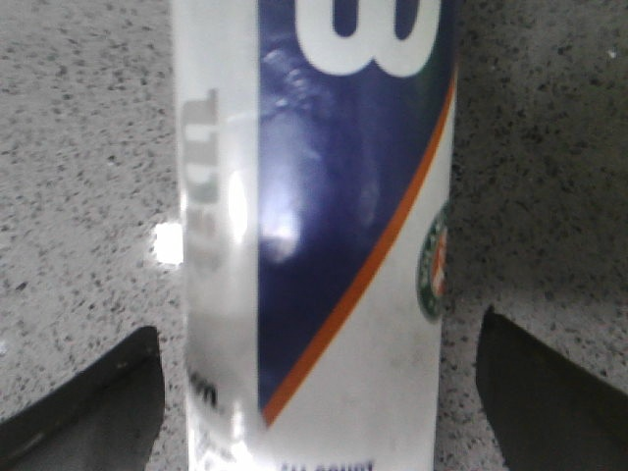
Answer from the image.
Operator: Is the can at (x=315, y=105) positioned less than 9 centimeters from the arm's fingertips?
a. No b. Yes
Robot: b
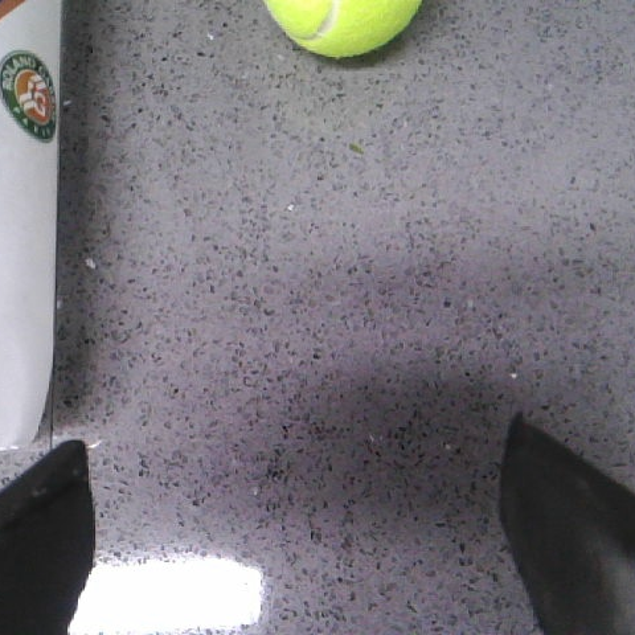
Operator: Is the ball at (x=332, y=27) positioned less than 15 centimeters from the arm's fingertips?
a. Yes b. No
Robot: b
